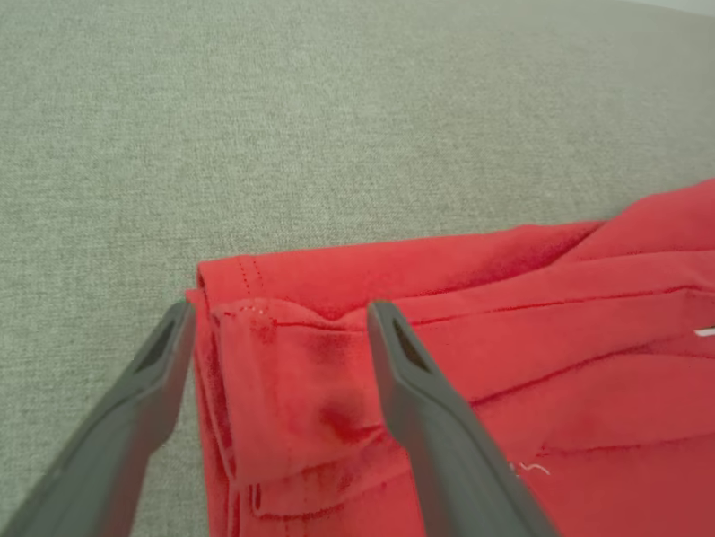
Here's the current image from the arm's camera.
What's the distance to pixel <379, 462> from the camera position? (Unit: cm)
11.9 cm.
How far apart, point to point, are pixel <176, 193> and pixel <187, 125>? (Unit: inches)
1.5 in.
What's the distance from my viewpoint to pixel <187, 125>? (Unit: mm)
175 mm.
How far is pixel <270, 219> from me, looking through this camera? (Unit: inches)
6.4 in.
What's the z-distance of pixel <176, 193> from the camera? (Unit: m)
0.156 m.
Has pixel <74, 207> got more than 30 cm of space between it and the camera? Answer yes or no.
No.
